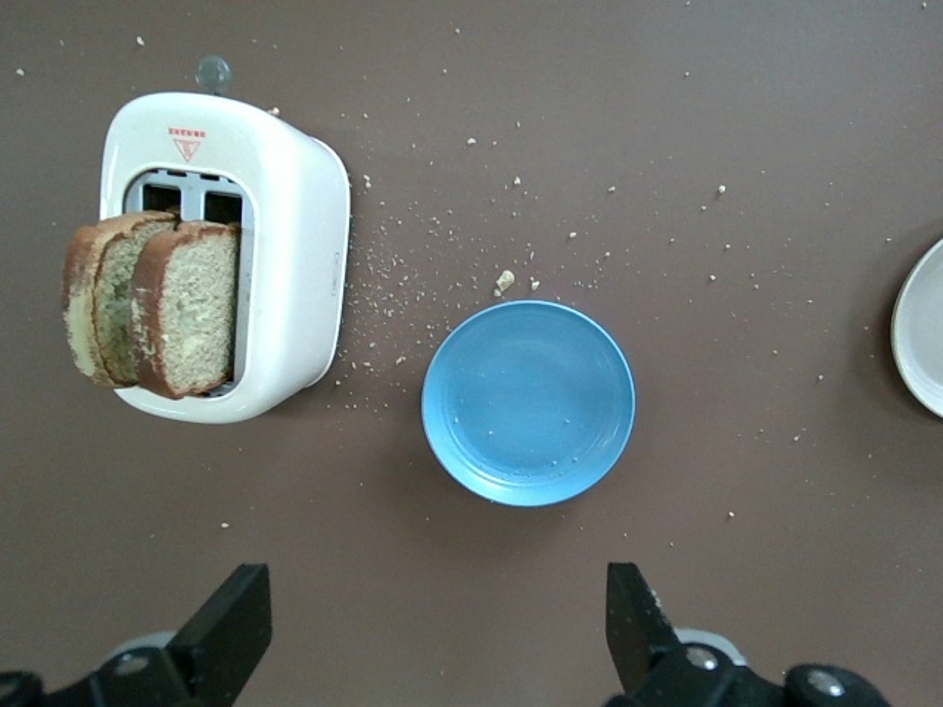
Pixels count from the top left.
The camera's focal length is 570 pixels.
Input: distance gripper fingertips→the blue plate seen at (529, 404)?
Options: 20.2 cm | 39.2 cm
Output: 39.2 cm
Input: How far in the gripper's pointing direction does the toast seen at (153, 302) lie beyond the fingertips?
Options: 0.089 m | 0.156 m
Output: 0.156 m
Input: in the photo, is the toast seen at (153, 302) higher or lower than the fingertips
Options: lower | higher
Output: higher
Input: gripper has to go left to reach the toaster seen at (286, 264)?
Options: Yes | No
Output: Yes
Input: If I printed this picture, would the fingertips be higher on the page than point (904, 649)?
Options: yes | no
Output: yes
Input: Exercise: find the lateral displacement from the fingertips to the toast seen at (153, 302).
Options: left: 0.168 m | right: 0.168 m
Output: left: 0.168 m
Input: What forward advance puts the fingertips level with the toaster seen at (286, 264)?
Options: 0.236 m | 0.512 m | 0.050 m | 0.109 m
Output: 0.236 m
